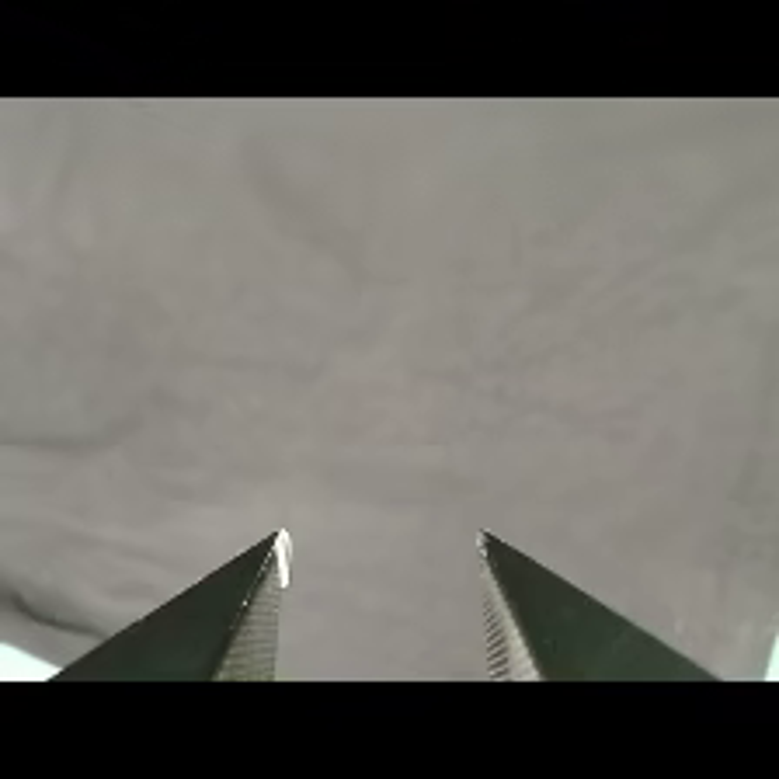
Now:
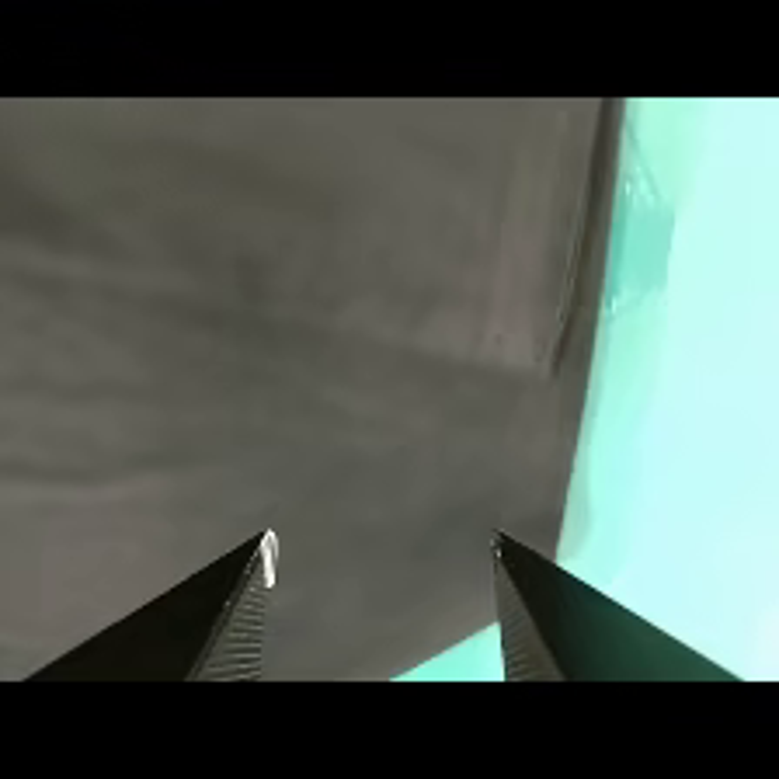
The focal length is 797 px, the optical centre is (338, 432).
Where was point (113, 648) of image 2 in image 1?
on the gripper
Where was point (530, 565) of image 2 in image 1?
on the gripper
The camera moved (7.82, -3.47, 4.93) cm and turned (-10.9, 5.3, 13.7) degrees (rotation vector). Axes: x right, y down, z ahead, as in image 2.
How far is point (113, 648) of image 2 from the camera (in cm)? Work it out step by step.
Match in image 1: it moves with the camera, so can't triangulate
Depth ≈ 11.4 cm
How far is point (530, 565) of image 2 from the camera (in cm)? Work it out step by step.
Match in image 1: it moves with the camera, so can't triangulate
Depth ≈ 14.5 cm
